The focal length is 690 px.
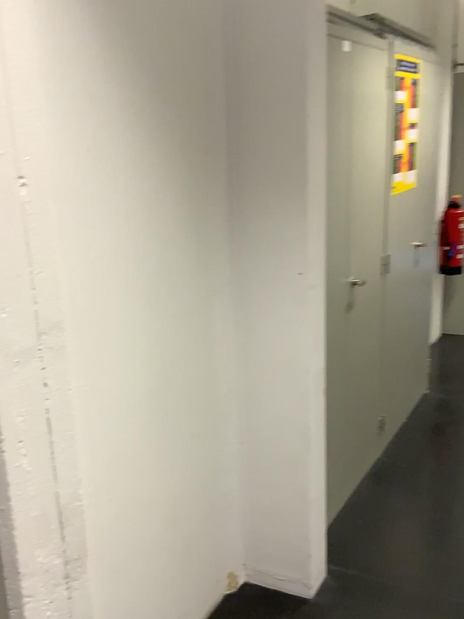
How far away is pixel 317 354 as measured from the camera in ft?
7.34

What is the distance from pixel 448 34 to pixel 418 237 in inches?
73.5

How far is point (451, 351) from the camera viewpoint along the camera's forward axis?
4989 mm

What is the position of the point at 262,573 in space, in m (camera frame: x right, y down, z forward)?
(0.11, 0.94, 2.44)

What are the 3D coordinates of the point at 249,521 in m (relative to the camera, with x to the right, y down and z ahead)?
(0.06, 0.75, 2.43)

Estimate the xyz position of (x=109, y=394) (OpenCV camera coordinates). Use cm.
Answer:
(-31, 21, 175)

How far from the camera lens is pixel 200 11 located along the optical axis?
2.00m

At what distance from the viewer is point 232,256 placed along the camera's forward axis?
7.28 ft

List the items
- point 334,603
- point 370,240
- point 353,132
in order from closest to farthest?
point 334,603
point 353,132
point 370,240

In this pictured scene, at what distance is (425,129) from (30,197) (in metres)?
3.00

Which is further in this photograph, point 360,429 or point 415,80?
point 415,80

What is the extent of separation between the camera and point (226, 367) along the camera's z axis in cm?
229

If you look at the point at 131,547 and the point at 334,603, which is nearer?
the point at 131,547

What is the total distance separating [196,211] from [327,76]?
31.2 inches

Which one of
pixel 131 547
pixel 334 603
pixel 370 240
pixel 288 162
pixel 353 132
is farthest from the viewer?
pixel 370 240

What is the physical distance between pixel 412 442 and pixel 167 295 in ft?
6.76

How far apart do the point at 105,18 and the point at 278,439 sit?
137cm

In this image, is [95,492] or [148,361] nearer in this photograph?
[95,492]

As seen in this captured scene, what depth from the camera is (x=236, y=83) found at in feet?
6.86

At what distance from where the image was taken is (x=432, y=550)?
2615 mm

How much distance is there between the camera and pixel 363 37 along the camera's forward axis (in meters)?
2.79

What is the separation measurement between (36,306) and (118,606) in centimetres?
91

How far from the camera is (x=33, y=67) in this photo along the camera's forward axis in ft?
4.61
